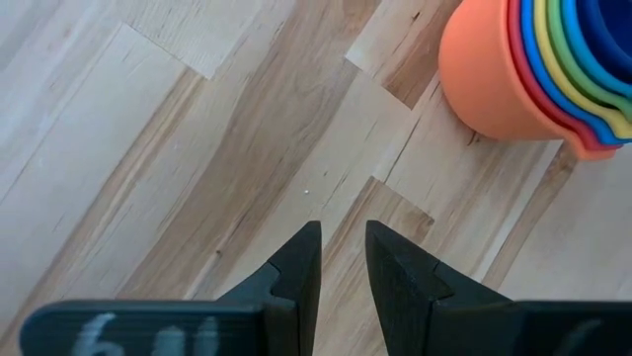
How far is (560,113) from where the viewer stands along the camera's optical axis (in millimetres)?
114

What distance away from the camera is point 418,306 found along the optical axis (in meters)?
0.065

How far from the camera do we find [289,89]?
151mm

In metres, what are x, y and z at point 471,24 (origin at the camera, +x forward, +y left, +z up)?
(0.132, -0.064, 0.065)

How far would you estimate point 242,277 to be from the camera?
5.92 inches

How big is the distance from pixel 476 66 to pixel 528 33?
23 millimetres

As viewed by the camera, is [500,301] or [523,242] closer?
[500,301]

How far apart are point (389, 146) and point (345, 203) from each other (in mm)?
37

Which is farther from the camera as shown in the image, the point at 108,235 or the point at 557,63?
the point at 108,235

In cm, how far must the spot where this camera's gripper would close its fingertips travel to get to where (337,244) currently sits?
5.1

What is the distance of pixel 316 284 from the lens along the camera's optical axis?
0.081m

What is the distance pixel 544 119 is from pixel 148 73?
0.161 metres

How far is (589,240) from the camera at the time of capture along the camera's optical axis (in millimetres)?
191

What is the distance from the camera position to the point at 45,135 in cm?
13.1

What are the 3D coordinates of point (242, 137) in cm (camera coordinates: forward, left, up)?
(14.8, 3.5, 2.0)

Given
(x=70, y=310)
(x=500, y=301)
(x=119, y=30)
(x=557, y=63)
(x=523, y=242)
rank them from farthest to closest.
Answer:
(x=523, y=242)
(x=119, y=30)
(x=557, y=63)
(x=500, y=301)
(x=70, y=310)

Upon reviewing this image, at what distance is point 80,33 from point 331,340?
180 mm

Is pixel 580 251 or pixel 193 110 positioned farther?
pixel 580 251

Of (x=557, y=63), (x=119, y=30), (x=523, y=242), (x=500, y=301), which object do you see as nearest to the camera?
(x=500, y=301)

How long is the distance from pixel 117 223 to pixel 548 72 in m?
0.179

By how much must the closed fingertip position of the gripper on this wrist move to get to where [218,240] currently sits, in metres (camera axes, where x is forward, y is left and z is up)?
(0.038, 0.056, -0.009)

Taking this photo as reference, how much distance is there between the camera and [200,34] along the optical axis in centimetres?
14.2

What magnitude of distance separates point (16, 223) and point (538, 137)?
22.0cm

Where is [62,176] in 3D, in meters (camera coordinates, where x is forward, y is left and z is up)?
(0.133, 0.108, 0.002)

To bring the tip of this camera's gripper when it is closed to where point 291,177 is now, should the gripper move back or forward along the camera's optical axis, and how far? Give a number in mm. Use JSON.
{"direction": "forward", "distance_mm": 44}

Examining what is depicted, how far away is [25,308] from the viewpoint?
13.2cm

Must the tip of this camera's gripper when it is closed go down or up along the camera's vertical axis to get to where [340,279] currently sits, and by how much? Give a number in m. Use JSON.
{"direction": "down", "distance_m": 0.030}
